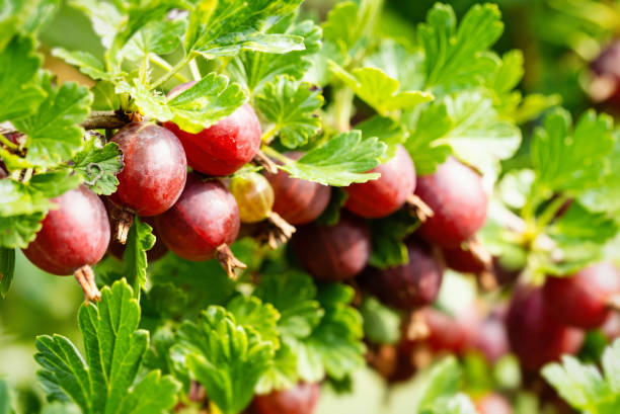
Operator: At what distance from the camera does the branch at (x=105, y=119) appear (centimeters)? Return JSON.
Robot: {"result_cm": 23.3}
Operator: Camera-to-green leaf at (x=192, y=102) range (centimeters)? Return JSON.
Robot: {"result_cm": 22.9}
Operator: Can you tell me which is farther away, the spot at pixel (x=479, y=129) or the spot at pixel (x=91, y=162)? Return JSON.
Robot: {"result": "spot at pixel (x=479, y=129)"}
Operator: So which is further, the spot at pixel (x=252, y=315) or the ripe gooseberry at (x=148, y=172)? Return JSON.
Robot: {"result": "spot at pixel (x=252, y=315)"}
